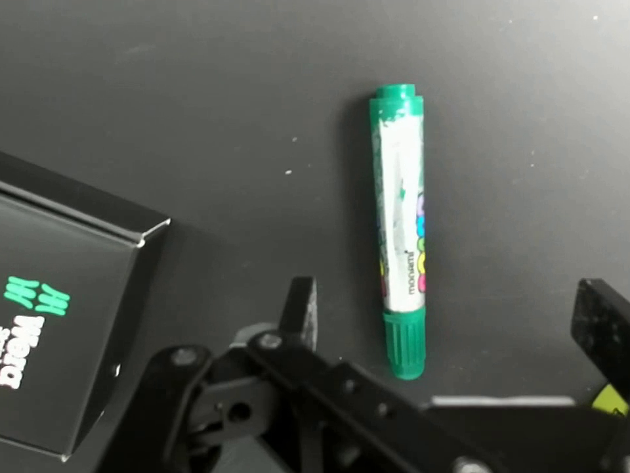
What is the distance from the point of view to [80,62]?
185mm

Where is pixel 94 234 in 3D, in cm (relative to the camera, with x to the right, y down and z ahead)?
(-7.3, -0.1, 16.8)

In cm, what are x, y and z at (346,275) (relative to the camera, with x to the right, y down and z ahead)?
(1.4, 1.7, 20.5)

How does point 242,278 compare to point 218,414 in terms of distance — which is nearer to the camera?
point 218,414

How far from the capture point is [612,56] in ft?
0.584

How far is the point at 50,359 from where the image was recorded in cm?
18.0

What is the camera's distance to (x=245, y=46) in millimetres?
182

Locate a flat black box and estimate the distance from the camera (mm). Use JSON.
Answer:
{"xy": [33, 367], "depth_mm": 181}

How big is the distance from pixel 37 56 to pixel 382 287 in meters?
0.155

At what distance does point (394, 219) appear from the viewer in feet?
0.591

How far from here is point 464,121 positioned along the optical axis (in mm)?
186

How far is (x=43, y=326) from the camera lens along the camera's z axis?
17.7cm

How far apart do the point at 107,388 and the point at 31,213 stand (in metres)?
0.079

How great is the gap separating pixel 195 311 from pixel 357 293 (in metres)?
0.070

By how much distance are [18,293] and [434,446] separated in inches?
6.17

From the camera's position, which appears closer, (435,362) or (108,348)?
(108,348)

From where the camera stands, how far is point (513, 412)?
0.298 ft
